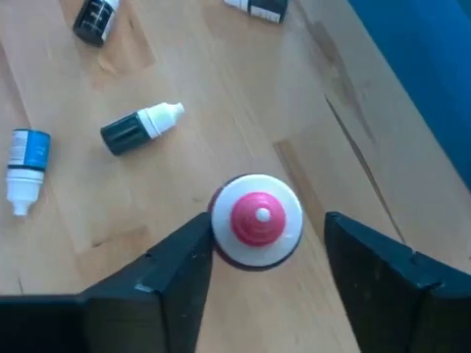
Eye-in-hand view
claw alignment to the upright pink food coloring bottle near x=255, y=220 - left by 0.008 meters, then up by 0.012 meters
